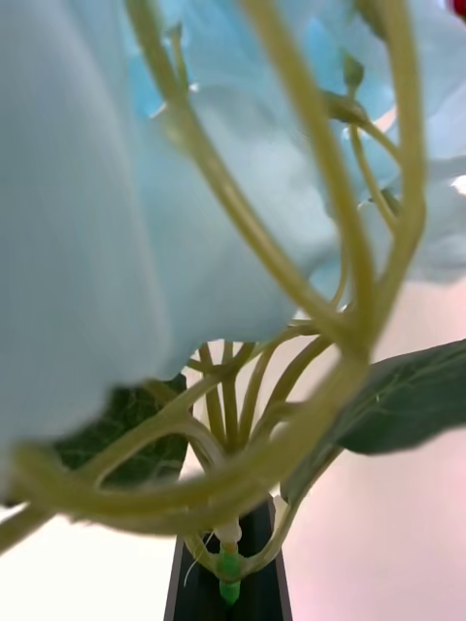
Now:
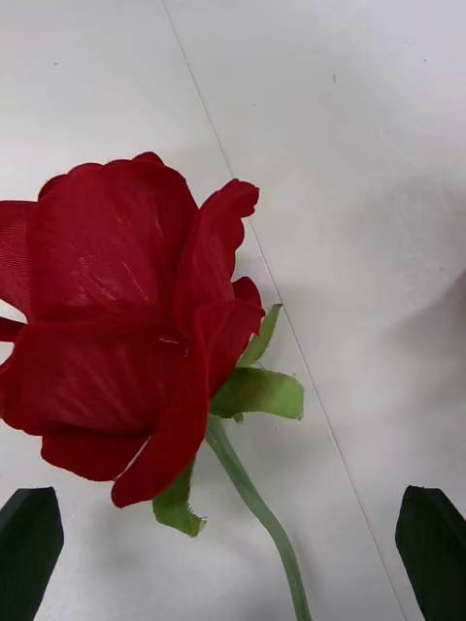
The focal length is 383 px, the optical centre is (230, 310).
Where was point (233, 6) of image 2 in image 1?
out of view
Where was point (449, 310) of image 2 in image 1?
out of view
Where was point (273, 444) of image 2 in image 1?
out of view
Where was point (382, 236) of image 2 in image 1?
out of view
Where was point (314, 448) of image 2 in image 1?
out of view
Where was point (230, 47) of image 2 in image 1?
out of view
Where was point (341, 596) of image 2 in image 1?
out of view
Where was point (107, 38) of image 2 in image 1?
out of view
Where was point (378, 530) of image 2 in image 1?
out of view
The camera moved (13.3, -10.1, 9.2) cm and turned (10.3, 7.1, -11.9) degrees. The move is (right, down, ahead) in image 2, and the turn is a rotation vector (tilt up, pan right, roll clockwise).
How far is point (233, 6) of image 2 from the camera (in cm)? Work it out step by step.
Match in image 1: out of view, so can't triangulate
Depth: about 18.1 cm
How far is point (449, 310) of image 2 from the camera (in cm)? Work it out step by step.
Match in image 1: out of view, so can't triangulate
Depth: about 16.0 cm
